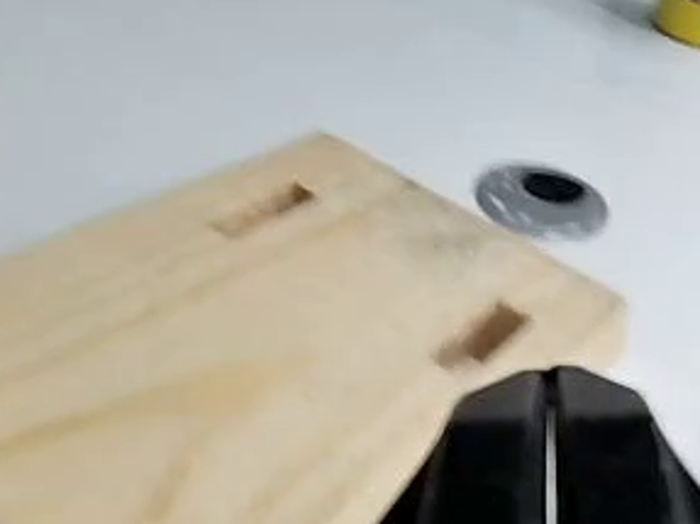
Query: Quick one: depth of the board seen at (193, 357)?
Result: The depth is 20 cm.
Query: Quick one: depth of point (489, 254)?
Result: The depth is 24 cm.
Query: Quick one: depth of point (696, 96)?
Result: The depth is 43 cm.
Query: Quick one: depth of point (37, 430)?
Result: The depth is 18 cm.
Query: Quick one: depth of point (235, 369)?
Result: The depth is 20 cm.
Query: Quick one: depth of point (676, 218)?
Result: The depth is 32 cm.
